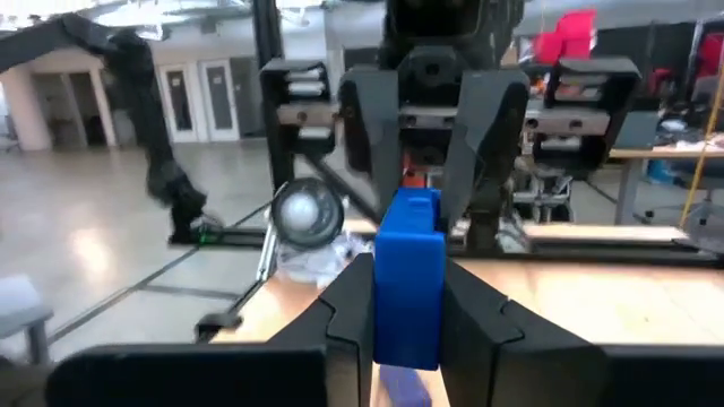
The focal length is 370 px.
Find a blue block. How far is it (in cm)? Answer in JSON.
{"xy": [408, 241], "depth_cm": 8.3}
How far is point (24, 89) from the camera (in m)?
4.242
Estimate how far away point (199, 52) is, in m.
4.135
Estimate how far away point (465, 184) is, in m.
0.155
